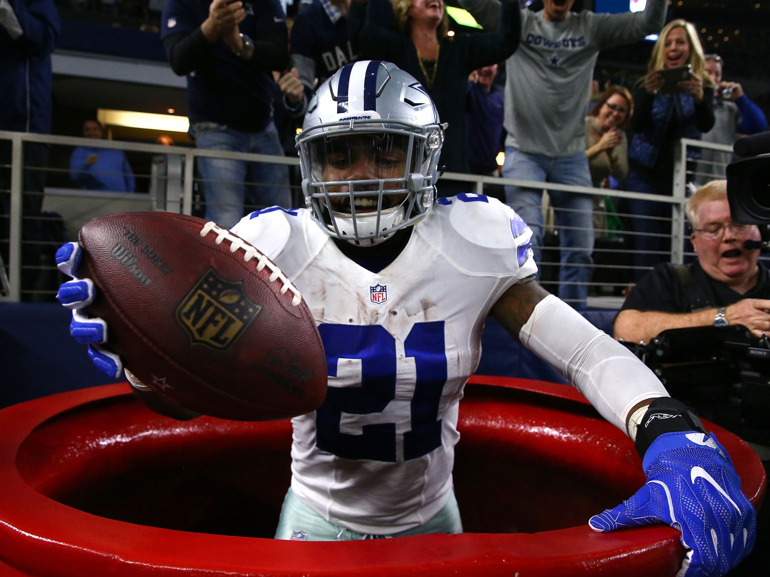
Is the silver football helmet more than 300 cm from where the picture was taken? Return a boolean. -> False
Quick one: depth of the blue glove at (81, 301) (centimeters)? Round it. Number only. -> 93
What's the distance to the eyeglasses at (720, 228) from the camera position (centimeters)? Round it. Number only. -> 185
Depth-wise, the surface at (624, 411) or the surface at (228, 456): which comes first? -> surface at (624, 411)
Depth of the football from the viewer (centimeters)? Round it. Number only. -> 91
